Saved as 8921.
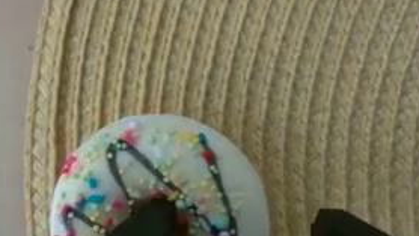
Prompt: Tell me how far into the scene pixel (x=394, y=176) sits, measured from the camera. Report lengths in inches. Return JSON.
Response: {"value_in": 4.6}

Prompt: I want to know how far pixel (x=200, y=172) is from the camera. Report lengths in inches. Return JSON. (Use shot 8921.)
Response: {"value_in": 3.9}

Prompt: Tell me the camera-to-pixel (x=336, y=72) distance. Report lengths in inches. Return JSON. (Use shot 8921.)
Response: {"value_in": 4.7}

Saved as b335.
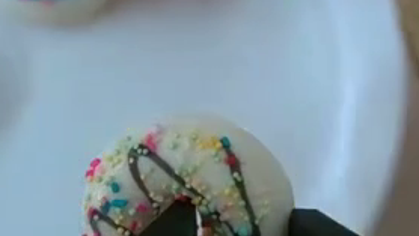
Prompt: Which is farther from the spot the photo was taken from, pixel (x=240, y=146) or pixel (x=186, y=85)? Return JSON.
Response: {"value": "pixel (x=186, y=85)"}

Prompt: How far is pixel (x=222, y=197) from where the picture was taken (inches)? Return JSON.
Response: {"value_in": 3.7}

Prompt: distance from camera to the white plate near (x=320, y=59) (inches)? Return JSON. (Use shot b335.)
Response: {"value_in": 6.2}

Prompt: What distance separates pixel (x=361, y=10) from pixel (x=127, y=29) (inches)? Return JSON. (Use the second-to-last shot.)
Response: {"value_in": 2.3}

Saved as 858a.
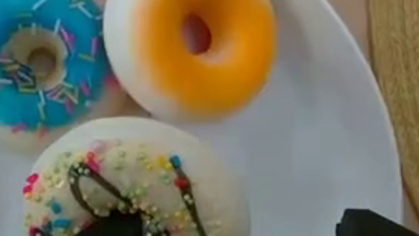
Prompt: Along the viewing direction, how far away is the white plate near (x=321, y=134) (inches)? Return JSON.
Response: {"value_in": 6.2}

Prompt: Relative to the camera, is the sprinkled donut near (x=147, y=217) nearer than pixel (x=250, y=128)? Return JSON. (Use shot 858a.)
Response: {"value": true}

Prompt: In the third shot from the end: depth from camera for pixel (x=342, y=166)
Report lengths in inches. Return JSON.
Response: {"value_in": 4.6}

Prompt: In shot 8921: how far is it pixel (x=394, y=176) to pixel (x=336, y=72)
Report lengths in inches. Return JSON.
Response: {"value_in": 1.1}

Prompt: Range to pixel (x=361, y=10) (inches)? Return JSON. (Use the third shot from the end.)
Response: {"value_in": 4.7}

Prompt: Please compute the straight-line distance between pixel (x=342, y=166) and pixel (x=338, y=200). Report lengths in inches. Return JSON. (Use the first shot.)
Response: {"value_in": 0.3}

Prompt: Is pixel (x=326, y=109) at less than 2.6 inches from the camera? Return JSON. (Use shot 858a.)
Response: {"value": false}

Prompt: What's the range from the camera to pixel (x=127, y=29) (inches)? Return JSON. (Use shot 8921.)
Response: {"value_in": 4.8}

